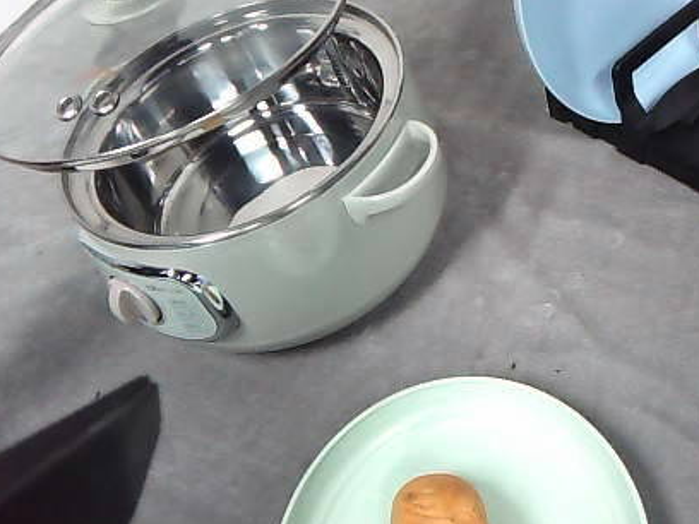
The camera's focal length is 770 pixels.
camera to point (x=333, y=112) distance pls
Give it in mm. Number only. 604
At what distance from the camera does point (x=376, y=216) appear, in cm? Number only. 46.9
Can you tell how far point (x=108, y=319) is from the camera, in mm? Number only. 630
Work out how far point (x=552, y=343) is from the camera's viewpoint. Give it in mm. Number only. 489
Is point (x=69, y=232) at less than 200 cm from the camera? Yes
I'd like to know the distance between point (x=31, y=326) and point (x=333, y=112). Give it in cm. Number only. 29.3
